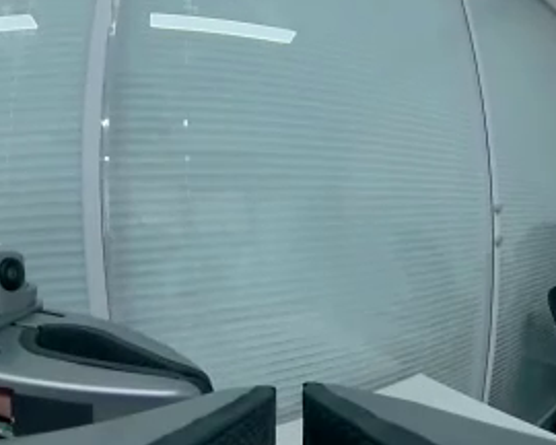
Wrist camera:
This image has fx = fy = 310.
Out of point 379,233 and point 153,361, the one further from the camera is point 379,233.
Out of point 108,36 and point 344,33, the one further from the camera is point 344,33.
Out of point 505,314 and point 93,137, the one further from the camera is point 505,314.
